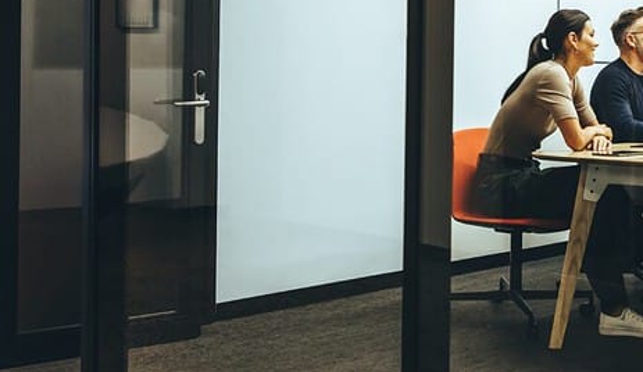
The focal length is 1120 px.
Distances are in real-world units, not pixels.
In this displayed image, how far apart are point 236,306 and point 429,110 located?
832 millimetres

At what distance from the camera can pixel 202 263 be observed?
10.4 ft

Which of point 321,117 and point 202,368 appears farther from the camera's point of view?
point 202,368

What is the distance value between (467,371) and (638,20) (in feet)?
2.90

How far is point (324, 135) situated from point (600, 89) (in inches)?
29.5

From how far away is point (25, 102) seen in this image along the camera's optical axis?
4364mm

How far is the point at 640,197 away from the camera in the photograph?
211 cm

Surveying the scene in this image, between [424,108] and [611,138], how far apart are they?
48cm

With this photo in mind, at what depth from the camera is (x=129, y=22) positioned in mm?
3437

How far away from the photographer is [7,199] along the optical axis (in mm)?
4338

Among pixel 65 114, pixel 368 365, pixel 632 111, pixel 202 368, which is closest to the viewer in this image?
pixel 632 111

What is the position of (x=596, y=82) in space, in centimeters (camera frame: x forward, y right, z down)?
(214, 54, -20)

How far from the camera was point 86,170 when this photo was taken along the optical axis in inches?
140

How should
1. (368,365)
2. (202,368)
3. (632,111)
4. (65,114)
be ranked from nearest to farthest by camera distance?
(632,111), (368,365), (202,368), (65,114)

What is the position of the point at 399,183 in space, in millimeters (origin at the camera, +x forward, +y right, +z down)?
(2538, 176, -4)

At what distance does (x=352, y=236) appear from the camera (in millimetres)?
2622

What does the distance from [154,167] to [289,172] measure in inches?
29.3

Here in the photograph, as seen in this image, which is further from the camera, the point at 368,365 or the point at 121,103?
the point at 121,103

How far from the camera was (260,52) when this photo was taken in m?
2.82

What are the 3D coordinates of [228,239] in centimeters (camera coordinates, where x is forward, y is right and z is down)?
(304, -24, 14)

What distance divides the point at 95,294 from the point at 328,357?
1.13m

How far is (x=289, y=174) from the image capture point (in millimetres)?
2760

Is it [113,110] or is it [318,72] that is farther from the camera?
[113,110]
